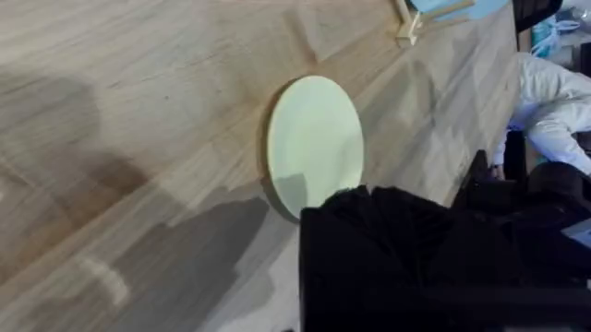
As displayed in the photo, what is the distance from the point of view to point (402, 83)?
378 millimetres

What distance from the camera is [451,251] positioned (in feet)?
0.454

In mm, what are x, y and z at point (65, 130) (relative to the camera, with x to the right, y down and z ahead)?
(-99, -17, 146)

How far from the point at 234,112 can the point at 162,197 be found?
6.9 cm

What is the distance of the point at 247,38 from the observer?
219 millimetres

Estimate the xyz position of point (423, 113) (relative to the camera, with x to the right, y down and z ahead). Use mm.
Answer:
(163, -70, 421)

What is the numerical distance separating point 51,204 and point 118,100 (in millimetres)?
55

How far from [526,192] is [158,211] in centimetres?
49.2

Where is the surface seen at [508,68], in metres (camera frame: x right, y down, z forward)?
(0.482, -0.225, 0.751)

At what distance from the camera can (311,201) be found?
265 mm

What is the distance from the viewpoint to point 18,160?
0.442 ft

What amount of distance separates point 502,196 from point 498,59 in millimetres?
352

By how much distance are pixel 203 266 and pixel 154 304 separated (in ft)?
0.106

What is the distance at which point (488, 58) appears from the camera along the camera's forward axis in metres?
0.637

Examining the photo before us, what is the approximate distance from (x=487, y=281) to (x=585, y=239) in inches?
18.01

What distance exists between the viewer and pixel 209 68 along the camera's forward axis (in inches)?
7.82

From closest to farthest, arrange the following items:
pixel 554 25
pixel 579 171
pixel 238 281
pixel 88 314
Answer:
pixel 88 314 → pixel 238 281 → pixel 579 171 → pixel 554 25

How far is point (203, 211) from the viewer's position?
7.72 inches

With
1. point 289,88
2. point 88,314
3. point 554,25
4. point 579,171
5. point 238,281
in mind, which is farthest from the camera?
point 554,25

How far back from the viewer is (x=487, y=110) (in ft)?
2.069

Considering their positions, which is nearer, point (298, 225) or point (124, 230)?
point (124, 230)

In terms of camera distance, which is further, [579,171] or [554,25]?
[554,25]

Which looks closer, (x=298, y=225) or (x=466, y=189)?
(x=298, y=225)
